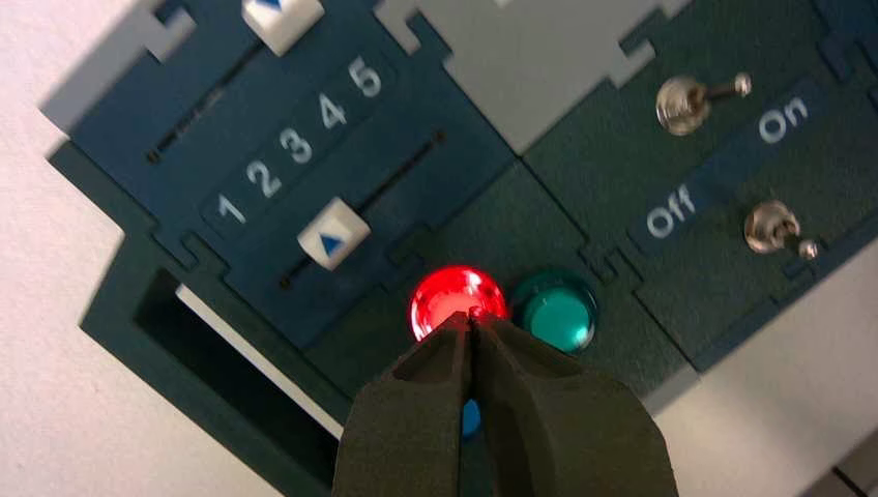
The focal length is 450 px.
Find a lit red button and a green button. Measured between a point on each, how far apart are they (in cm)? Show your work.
Lit red button: pixel (452, 296), depth ≈ 14.7 cm
Green button: pixel (555, 312), depth ≈ 14.7 cm
Gap across the image ≈ 3.4 cm
Depth gap = 14.7 - 14.7 = 0.0 cm
Distance = √(gap across the image² + depth gap²) = √(3.4² + 0.0²) = 3.4 cm
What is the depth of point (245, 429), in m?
0.158
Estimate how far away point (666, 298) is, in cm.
15.6
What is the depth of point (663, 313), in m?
0.157
